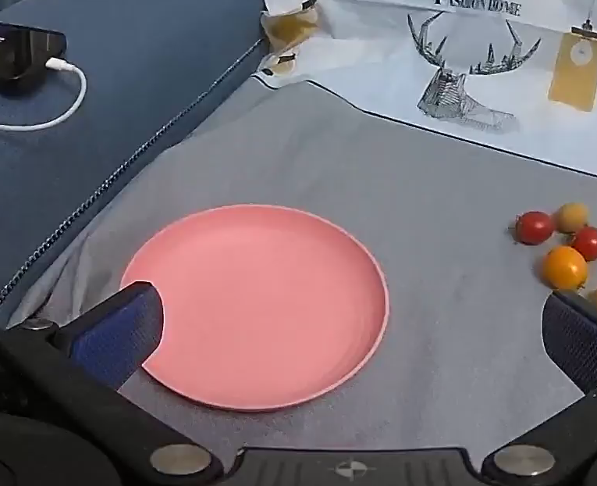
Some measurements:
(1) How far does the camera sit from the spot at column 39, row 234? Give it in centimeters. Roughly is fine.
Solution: It's roughly 43 centimetres from the lens.
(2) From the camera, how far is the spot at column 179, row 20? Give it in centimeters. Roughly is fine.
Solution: Roughly 57 centimetres.
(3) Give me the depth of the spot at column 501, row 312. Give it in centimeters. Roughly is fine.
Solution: Close to 45 centimetres.
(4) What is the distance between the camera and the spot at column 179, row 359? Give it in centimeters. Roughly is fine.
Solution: It's 41 centimetres away.
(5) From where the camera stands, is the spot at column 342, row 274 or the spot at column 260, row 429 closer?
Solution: The spot at column 260, row 429 is closest.
